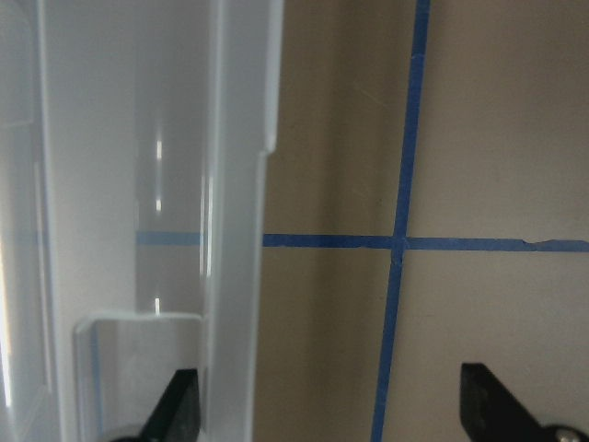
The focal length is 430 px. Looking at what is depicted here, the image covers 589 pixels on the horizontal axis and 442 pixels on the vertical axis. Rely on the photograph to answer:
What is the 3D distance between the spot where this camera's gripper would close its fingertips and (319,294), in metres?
0.17

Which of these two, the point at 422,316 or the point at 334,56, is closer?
the point at 334,56

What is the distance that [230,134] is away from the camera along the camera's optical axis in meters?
0.30

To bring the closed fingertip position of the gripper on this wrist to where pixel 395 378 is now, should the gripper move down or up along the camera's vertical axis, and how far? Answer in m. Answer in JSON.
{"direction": "down", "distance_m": 0.074}

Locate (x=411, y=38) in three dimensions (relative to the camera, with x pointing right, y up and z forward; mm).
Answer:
(80, 127, 297)

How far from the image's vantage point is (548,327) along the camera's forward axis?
36.3 cm

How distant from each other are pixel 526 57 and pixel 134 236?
1.019ft

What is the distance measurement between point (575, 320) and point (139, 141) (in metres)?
0.38

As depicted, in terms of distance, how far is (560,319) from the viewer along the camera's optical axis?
0.36 metres

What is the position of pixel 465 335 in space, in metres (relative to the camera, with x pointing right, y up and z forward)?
(0.140, -0.095, 0.355)

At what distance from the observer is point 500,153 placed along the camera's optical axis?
0.32m

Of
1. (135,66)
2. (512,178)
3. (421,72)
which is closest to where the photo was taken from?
(135,66)

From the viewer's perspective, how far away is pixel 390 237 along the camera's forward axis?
1.077 ft

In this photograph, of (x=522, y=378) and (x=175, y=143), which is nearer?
(x=175, y=143)

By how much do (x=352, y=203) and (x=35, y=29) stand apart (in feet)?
0.78

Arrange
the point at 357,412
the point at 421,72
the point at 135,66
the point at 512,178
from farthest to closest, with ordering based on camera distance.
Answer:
the point at 357,412 → the point at 512,178 → the point at 421,72 → the point at 135,66

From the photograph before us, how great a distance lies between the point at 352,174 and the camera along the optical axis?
12.36 inches

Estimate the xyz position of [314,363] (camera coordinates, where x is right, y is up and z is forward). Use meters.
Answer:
(0.014, -0.114, 0.345)

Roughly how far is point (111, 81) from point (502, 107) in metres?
0.28

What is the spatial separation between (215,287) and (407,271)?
0.487 ft

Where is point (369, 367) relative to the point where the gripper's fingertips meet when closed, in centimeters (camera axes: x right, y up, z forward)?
(4.8, -6.3, 19.2)

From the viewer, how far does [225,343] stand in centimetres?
33.2

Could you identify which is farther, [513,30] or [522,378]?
[522,378]

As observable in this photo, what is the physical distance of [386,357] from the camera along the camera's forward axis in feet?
1.15

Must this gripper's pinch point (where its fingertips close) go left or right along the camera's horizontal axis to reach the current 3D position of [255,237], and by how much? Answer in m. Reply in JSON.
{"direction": "left", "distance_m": 0.042}

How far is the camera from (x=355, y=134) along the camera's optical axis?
0.31 metres

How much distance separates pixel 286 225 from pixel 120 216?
118 millimetres
